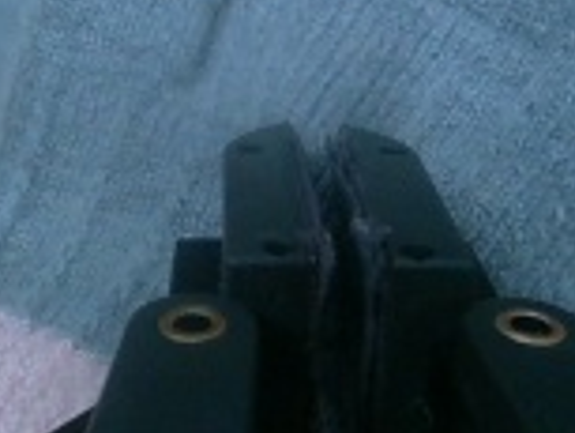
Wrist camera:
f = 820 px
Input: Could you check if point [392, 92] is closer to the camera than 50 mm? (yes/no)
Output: no
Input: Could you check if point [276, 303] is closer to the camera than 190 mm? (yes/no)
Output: yes
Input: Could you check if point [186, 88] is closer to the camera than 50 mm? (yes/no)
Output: no
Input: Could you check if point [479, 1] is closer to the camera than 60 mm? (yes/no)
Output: no
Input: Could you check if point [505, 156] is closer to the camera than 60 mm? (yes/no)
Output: no
